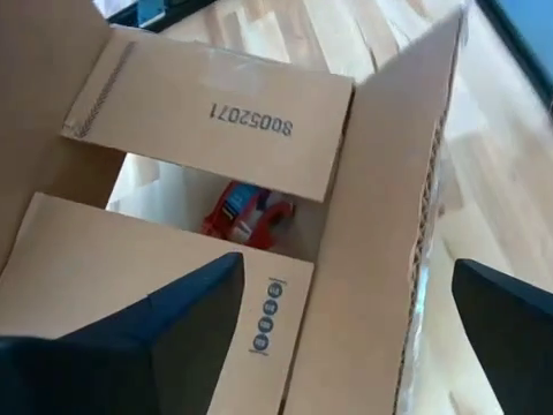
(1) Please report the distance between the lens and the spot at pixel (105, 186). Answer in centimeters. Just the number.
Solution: 35.1
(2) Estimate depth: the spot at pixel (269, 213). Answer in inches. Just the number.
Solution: 15.0
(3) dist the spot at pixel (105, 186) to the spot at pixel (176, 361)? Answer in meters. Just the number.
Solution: 0.316
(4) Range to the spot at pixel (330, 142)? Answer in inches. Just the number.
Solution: 10.4
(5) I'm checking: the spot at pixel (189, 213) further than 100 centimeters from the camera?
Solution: no
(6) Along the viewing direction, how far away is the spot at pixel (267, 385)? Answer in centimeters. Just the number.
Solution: 22.6
